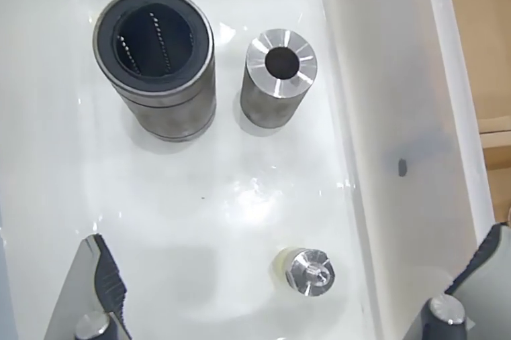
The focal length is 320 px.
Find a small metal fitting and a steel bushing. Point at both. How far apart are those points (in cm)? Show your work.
Small metal fitting: pixel (309, 271), depth ≈ 16.6 cm
Steel bushing: pixel (277, 80), depth ≈ 16.6 cm
Offset across the image ≈ 10.1 cm
Depth offset = 16.6 − 16.6 = 0.0 cm
Straight-line distance = √(offset across the image² + depth offset²) = √(10.1² + 0.0²) = 10.1 cm
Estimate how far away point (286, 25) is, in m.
0.22
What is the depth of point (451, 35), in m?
0.13
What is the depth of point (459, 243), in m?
0.14
